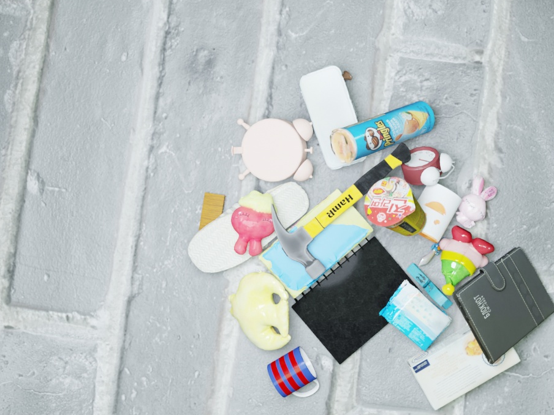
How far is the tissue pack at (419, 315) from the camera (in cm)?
116.3
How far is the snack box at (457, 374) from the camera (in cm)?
117.3
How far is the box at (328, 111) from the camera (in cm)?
116.9
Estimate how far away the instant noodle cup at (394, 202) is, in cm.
110.0
